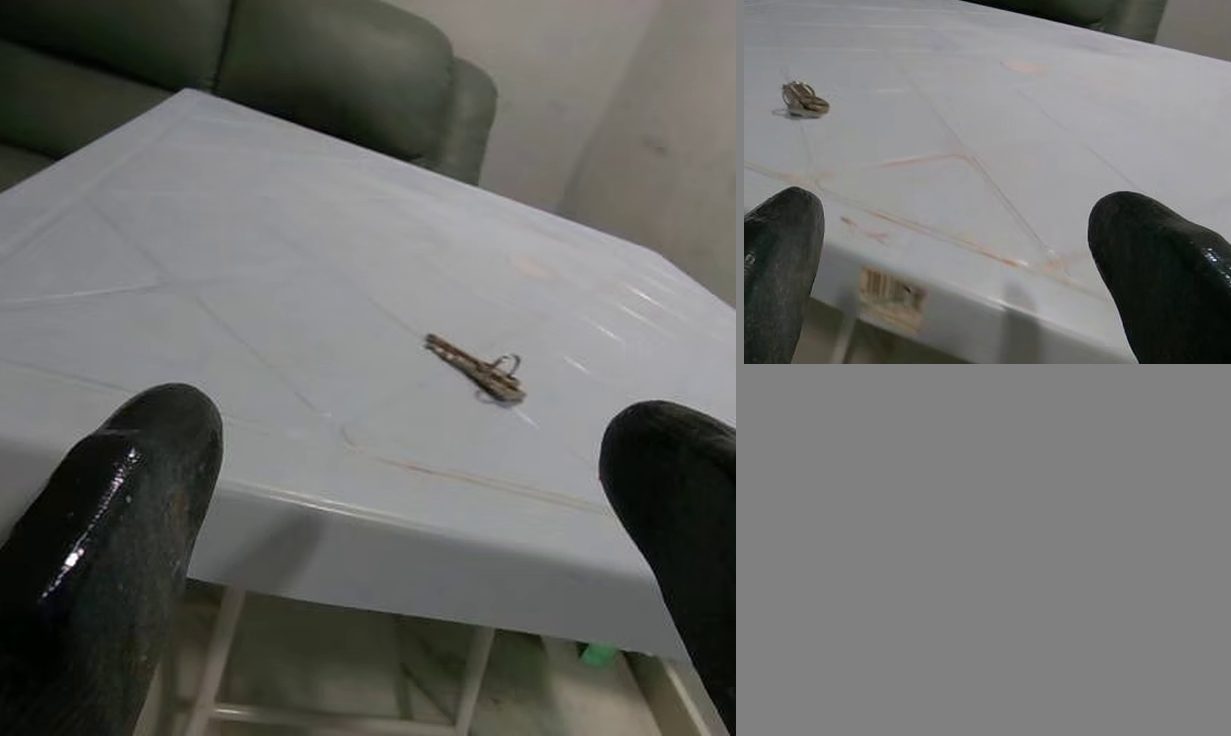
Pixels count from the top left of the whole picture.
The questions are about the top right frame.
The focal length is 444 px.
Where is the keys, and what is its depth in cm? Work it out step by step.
Position in the image: (804, 97)
Edge pixels: (783, 100), (824, 100)
Size in pixels = 824 - 783 = 41 px
Real size ~ 2.9 cm
Depth = focal length * real size / size in pixels = 444 * 2.9 / 41 = 31.4 cm
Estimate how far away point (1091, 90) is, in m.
0.483
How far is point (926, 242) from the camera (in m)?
0.217
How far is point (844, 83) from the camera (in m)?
0.375
